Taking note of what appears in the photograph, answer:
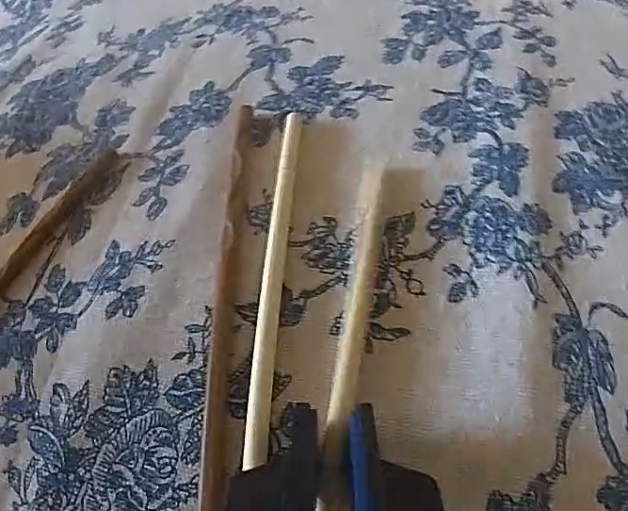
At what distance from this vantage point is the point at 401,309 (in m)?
0.15

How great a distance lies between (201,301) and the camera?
157mm

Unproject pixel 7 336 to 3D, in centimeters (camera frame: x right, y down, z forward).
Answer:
(-9.3, 2.3, 15.6)

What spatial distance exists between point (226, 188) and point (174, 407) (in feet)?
0.24

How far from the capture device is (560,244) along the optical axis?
15.5 cm

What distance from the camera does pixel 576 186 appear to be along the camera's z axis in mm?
168

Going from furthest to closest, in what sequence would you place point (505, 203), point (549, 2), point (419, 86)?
point (549, 2)
point (419, 86)
point (505, 203)

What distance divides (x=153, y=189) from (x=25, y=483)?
0.10m

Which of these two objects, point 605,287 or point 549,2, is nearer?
point 605,287

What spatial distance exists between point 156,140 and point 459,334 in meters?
0.13

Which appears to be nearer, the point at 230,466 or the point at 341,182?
the point at 230,466

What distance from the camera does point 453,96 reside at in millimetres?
199

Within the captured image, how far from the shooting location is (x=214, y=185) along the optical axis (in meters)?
0.18

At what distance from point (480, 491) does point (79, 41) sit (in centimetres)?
26.3

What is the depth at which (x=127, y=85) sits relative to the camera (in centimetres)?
22.6

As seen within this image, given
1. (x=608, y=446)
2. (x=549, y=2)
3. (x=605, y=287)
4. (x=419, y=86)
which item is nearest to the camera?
(x=608, y=446)

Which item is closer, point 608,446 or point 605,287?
point 608,446

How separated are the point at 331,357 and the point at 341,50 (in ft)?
0.44

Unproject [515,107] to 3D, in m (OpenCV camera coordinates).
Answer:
(0.070, -0.053, 0.191)

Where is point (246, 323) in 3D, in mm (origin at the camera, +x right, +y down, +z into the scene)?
(-18, 18, 151)

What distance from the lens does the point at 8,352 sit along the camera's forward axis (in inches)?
6.01

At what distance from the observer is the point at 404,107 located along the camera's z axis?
19.8cm

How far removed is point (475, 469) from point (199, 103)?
0.16 meters
